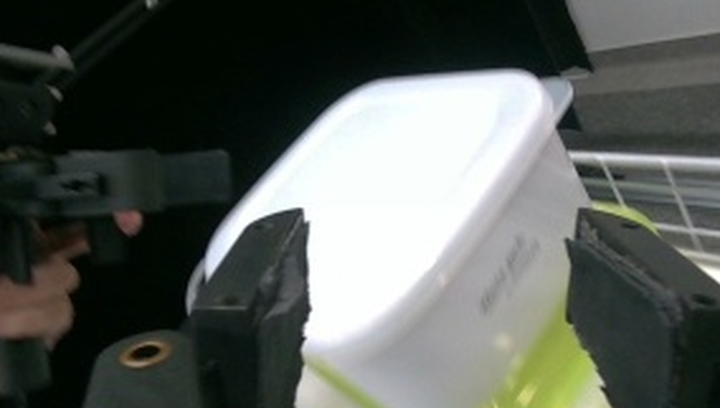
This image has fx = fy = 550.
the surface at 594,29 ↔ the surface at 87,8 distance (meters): 1.486
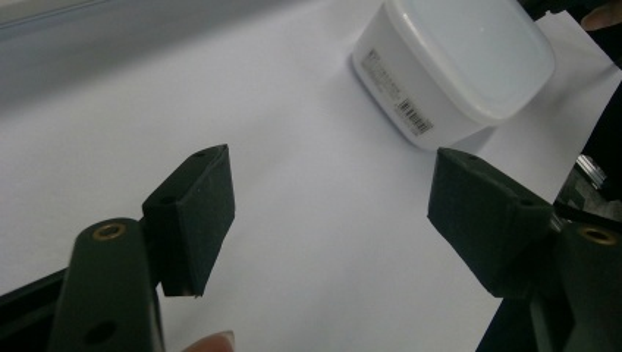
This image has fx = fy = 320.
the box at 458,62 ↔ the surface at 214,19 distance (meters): 0.157
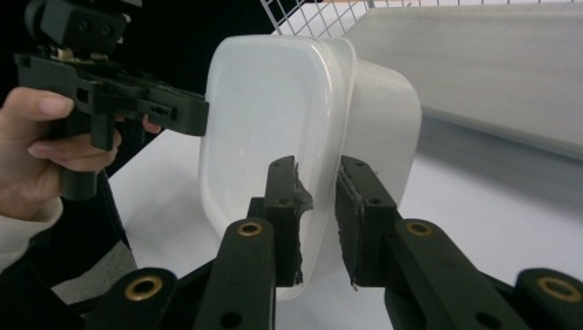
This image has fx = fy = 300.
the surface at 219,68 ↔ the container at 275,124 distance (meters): 0.079
